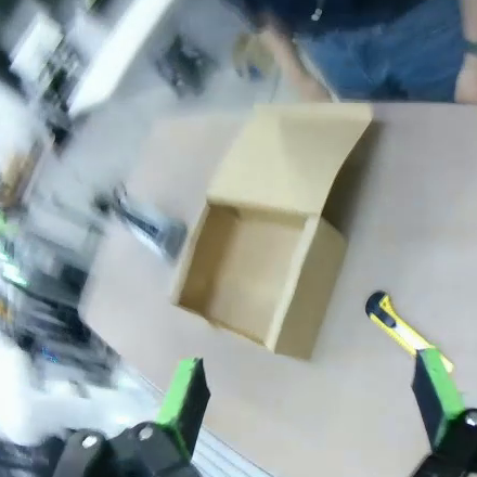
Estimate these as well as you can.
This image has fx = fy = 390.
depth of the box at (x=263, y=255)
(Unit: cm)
64.8 cm

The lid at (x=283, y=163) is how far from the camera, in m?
0.576 m

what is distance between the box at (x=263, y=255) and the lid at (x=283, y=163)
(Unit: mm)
160 mm

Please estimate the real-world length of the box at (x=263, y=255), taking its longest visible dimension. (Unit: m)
0.390 m

